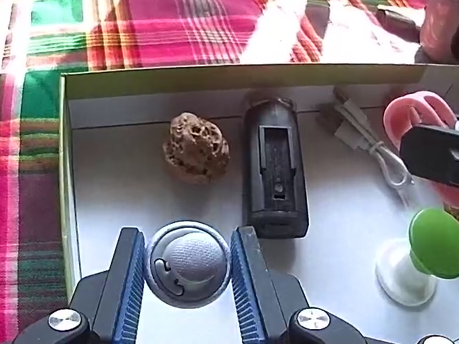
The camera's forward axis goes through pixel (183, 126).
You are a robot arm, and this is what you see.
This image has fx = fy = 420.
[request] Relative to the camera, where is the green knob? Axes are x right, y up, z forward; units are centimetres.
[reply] [10.1, -4.4, 14.2]
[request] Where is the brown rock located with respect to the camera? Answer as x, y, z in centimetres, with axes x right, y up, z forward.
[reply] [0.4, -0.6, 16.4]
